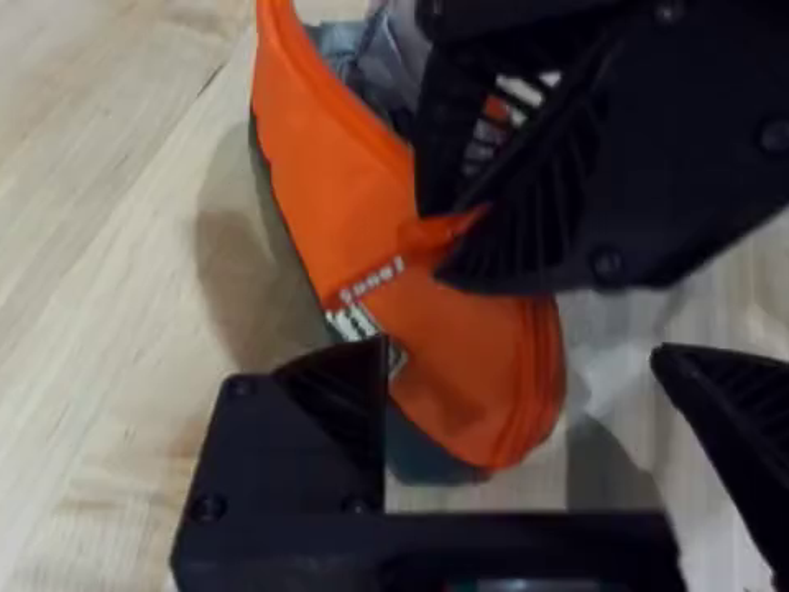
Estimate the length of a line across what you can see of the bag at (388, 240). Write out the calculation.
Actual size ≈ 18.8 cm
Edges: (256, 58), (537, 445)
Apparent size = sqrt((537 - 256)^2 + (445 - 58)^2) = 478 px
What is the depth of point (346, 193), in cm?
21.2
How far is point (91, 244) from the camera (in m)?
0.267
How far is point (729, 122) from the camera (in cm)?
10.2
